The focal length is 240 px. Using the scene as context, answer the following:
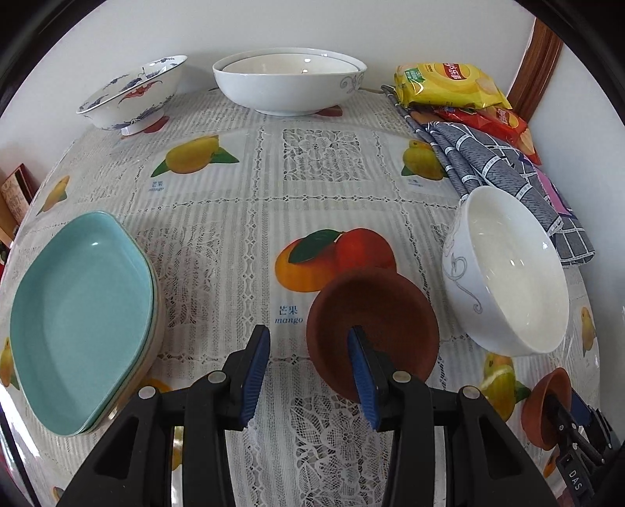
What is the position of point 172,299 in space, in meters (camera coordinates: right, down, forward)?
(-0.091, 0.018, 0.141)

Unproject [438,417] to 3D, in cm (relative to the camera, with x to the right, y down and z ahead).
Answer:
(4.5, 5.1, 6.3)

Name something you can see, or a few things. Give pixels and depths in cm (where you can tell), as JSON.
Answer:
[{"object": "blue-and-red painted bowl", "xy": [131, 93]}, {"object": "small terracotta dish", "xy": [375, 308], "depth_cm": 12.9}, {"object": "folded grey checked towel", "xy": [503, 171], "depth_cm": 15.3}]

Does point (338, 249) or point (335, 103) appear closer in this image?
point (338, 249)

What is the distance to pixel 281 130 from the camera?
0.223 m

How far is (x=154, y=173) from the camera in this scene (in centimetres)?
19.0

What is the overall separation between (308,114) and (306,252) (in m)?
0.202

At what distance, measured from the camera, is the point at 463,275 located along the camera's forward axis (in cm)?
11.0

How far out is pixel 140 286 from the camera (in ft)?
0.406

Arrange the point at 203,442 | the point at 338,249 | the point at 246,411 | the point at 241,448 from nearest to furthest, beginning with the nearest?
the point at 203,442, the point at 246,411, the point at 241,448, the point at 338,249

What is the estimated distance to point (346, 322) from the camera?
0.125 meters

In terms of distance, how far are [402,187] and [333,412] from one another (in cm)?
19.3

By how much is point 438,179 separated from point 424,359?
199mm

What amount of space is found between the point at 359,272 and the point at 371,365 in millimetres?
56

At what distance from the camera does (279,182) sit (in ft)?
0.629

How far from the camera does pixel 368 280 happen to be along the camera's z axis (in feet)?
0.419

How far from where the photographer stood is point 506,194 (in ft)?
0.432

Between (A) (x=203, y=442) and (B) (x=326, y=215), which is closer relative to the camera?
(A) (x=203, y=442)
